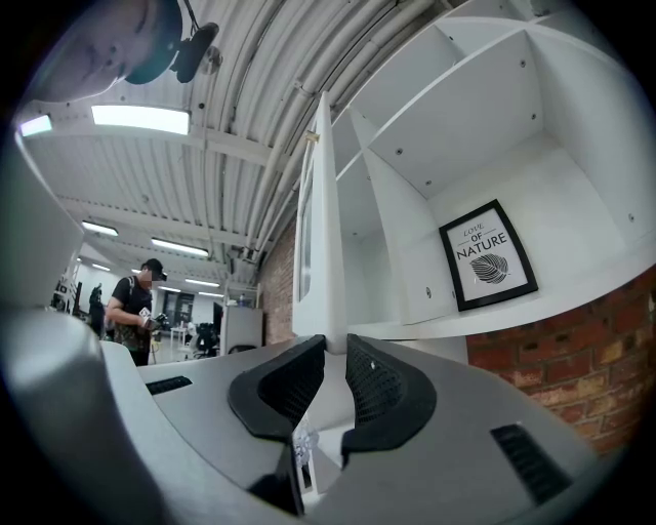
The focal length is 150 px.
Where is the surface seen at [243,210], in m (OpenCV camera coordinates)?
(-1.380, -0.760, 2.143)

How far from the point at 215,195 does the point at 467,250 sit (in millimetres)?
2615

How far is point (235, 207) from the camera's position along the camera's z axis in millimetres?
2067

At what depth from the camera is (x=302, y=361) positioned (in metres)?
0.078

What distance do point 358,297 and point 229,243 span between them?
3.030 metres

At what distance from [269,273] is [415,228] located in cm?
246.9

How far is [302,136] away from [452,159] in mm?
1095

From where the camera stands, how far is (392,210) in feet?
0.664

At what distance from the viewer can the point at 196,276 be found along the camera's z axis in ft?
11.180

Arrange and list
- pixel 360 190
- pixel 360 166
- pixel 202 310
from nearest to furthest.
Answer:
pixel 360 166, pixel 360 190, pixel 202 310

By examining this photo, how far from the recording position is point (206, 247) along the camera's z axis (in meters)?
2.767

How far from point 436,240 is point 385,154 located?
202 millimetres

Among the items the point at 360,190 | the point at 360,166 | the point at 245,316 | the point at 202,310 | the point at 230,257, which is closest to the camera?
the point at 360,166

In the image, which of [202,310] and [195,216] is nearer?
[195,216]

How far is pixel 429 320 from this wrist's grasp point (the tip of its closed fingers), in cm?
12.9

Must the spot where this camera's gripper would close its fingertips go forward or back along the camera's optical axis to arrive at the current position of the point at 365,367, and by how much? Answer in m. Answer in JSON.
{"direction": "back", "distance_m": 0.026}

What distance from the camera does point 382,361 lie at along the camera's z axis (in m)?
0.069

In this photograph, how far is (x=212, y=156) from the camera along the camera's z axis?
1.269m

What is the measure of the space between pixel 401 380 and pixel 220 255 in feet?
13.236

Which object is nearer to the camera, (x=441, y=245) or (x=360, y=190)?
(x=441, y=245)

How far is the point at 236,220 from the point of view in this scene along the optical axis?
2344 mm

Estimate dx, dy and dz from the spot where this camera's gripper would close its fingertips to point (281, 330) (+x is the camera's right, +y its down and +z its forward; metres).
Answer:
(-0.509, 0.669, 1.333)

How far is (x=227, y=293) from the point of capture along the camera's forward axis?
7.581 feet

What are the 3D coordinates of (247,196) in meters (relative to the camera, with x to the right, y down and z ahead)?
(-1.180, -0.881, 1.901)

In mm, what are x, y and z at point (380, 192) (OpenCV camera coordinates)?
(70, -97, 206)

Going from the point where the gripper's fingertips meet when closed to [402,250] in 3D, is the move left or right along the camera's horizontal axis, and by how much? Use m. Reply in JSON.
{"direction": "right", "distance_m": 0.091}

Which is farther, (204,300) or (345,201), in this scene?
(204,300)
